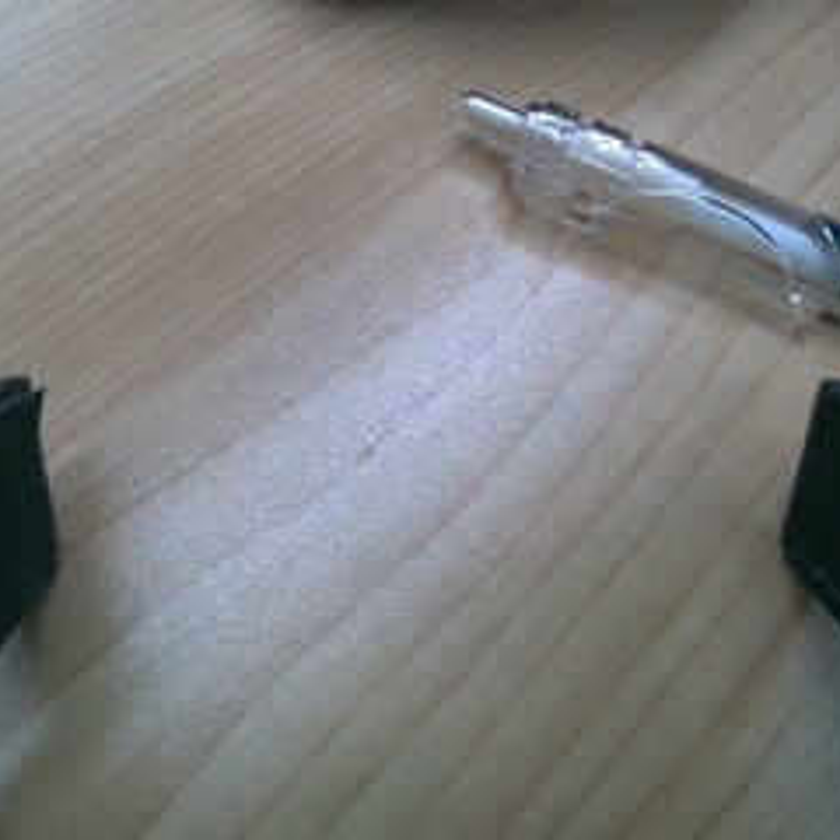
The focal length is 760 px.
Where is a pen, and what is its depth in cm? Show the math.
Location: (610, 183)
Edge pixels: (768, 310), (810, 210)
Size in pixels = sqrt((810 - 768)^2 + (310 - 210)^2) = 108 px
True size: about 1.5 cm
Distance = focal length * true size / size in pixels = 760 * 1.5 / 108 = 10.6 cm
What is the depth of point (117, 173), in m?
0.12
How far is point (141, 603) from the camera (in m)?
0.09
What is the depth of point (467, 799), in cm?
8.4
